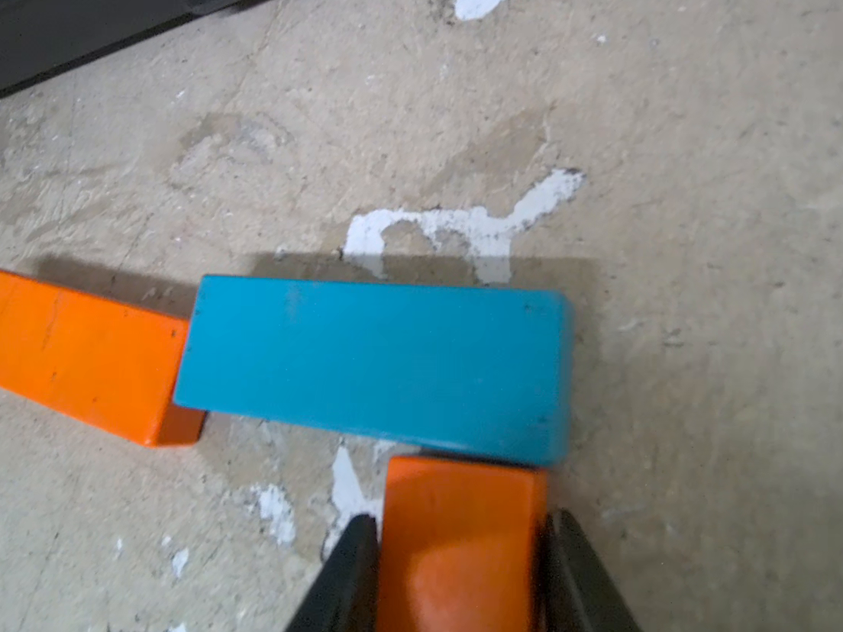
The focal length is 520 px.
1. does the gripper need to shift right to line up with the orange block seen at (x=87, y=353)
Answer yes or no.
no
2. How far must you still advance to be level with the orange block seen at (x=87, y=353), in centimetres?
4.6 cm
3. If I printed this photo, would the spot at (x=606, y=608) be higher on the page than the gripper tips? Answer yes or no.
no
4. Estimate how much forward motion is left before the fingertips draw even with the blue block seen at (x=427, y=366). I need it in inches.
0.7 in
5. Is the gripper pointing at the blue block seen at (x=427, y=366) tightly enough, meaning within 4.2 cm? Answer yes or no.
yes
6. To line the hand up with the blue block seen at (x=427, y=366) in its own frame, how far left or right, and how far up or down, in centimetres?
0.6 cm left; 2.4 cm up
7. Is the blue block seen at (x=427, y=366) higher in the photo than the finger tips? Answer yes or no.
yes
